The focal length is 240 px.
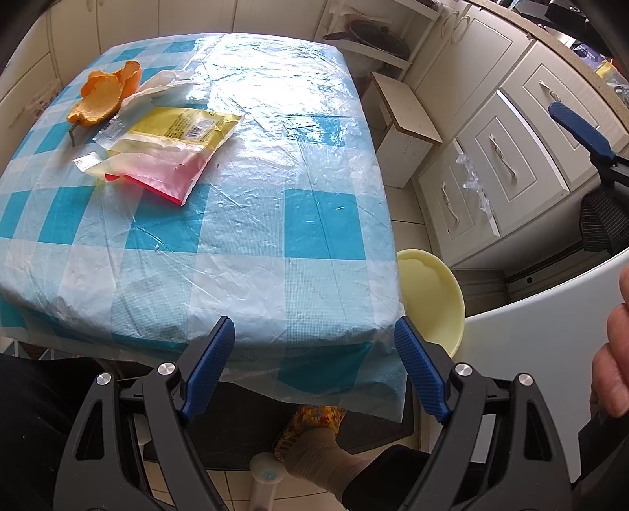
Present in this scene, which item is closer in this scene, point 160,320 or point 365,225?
point 160,320

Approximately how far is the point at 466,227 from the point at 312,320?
593mm

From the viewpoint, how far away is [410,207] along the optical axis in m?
0.803

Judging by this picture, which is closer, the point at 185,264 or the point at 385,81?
the point at 185,264

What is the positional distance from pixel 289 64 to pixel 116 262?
32.7 cm

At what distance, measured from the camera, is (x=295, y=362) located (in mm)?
145

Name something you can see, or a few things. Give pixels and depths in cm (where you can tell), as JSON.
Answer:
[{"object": "yellow-and-pink plastic packet", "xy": [173, 153], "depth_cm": 14.8}, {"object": "orange peel", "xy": [105, 96]}, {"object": "crumpled white wrapper", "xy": [164, 84], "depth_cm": 17.0}, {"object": "blue-and-white checked tablecloth", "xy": [275, 220], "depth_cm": 16.0}, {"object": "pale yellow bowl", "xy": [432, 298], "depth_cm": 45.1}]

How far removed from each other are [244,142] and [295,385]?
0.197 m

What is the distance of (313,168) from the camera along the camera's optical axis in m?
0.188

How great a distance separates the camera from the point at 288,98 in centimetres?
22.6

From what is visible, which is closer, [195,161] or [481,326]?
[195,161]

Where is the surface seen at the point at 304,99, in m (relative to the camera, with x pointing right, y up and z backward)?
(-0.009, 0.175, -0.231)

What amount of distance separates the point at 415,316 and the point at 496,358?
8.55 inches

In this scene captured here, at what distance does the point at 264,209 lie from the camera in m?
0.162

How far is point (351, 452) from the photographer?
0.447 meters

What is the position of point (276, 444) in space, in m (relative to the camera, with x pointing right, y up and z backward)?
(-0.080, -0.409, -0.401)

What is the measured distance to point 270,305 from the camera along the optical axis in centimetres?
13.4

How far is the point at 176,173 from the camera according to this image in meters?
0.143
